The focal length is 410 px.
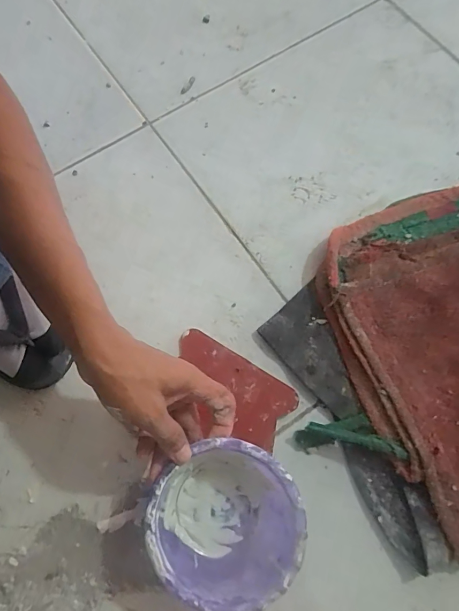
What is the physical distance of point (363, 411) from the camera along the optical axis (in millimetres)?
428

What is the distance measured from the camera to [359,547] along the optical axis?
40.9cm

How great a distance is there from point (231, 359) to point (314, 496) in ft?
0.512

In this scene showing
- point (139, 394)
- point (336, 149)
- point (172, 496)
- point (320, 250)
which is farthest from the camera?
point (336, 149)

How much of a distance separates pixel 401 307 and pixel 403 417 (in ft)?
0.377

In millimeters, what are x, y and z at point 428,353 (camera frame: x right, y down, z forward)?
(198, 48, 443)

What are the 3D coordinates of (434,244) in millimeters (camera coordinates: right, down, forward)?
(225, -69, 488)

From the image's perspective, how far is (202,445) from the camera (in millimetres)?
356

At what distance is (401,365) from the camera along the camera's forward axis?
1.424ft

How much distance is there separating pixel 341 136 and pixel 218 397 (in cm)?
37.9

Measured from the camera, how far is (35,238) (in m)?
0.301

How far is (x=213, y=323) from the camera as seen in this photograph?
45.8 cm

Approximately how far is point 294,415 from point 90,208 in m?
0.334

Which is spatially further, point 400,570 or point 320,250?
point 320,250

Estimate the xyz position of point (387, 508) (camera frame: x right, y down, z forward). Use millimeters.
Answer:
(148, 194, 417)

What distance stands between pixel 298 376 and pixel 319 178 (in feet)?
0.815

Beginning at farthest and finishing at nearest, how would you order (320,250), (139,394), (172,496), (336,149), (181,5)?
(181,5) > (336,149) > (320,250) > (172,496) > (139,394)

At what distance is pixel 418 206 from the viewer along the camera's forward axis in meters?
0.508

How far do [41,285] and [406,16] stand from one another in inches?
25.07

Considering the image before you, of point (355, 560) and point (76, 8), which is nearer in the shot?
point (355, 560)

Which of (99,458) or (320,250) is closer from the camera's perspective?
(99,458)

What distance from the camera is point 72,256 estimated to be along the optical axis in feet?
1.019

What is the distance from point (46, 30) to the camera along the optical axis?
0.564 meters
